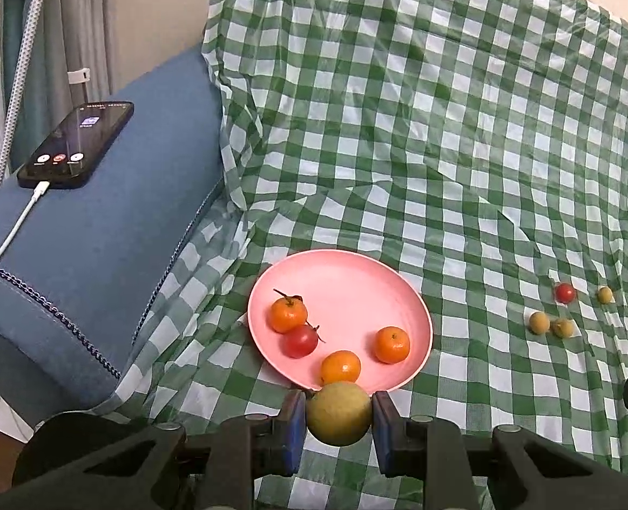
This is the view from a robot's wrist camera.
For the spot at pixel 415,39 and the spot at pixel 531,378, which is farther from the camera? Answer: The farther one is the spot at pixel 415,39.
Quick check: how far is the spot at pixel 531,378 from the spot at pixel 214,21 in cm? Answer: That's roughly 71.8 cm.
Guess how far the spot at pixel 57,160 is from the lens. (in cm) Answer: Roughly 31.2 cm from the viewpoint.
What's the camera depth reading for the spot at pixel 214,21 in cm? Answer: Around 59.1 cm.
Depth to the spot at pixel 613,215, please. (in cm) Answer: I'd estimate 62.6 cm.
